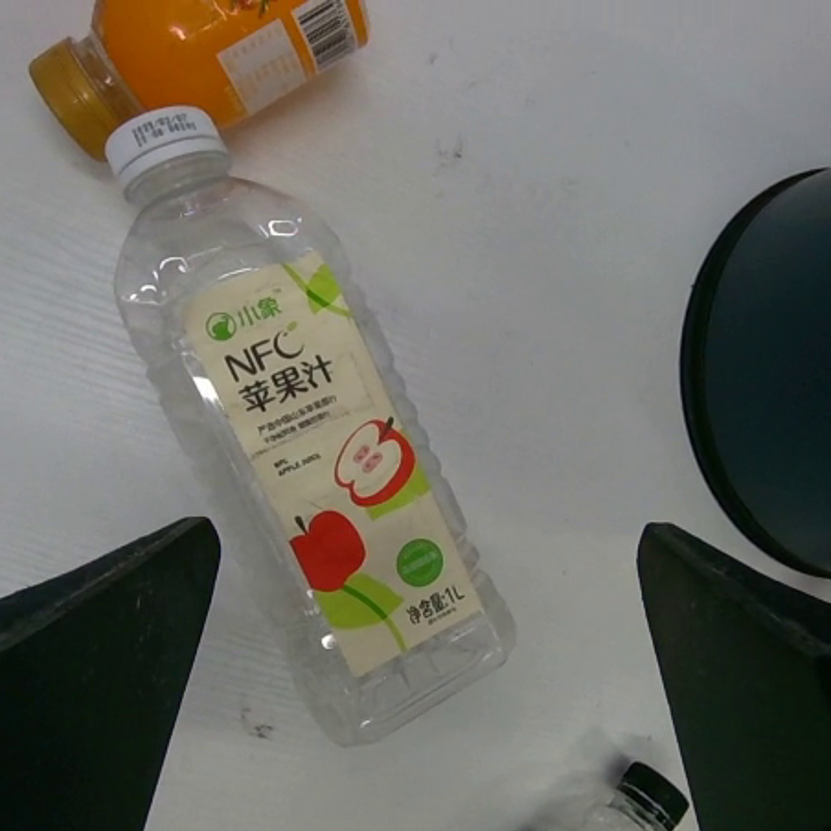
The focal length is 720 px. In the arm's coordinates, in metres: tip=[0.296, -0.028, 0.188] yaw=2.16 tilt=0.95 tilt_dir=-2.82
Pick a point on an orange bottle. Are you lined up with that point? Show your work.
Orange bottle: pixel (223, 56)
Going straight down, the gripper lands at: (342, 511)
Gap right in the image ≈ -0.038 m
Gap up in the image ≈ 0.157 m
Image right, in the arm's axes = (cos(yaw), sin(yaw)) = (cos(2.16), sin(2.16)) = (-0.556, 0.831)
Image up, in the arm's axes = (-sin(yaw), cos(yaw)) = (-0.831, -0.556)
Move = gap right · image right + gap up · image up = -0.038 · (-0.556, 0.831) + 0.157 · (-0.831, -0.556) = (-0.109, -0.119) m
Goal = tip + move = (0.296, -0.028) + (-0.109, -0.119) = (0.187, -0.147) m
Distance to move = √((-0.109)² + (-0.119)²) = 0.161 m
Lined up (within 0.02 m)? 0.161 ≥ 0.02, so no
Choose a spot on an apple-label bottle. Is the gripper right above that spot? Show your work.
Apple-label bottle: pixel (260, 341)
Going straight down, the gripper lands at: (342, 511)
Gap right in the image ≈ -0.027 m
Gap up in the image ≈ 0.055 m
Image right, in the arm's axes = (cos(yaw), sin(yaw)) = (cos(2.16), sin(2.16)) = (-0.556, 0.831)
Image up, in the arm's axes = (-sin(yaw), cos(yaw)) = (-0.831, -0.556)
Move = gap right · image right + gap up · image up = -0.027 · (-0.556, 0.831) + 0.055 · (-0.831, -0.556) = (-0.031, -0.053) m
Goal = tip + move = (0.296, -0.028) + (-0.031, -0.053) = (0.265, -0.081) m
Distance to move = √((-0.031)² + (-0.053)²) = 0.061 m
Lined up (within 0.02 m)? 0.061 ≥ 0.02, so no
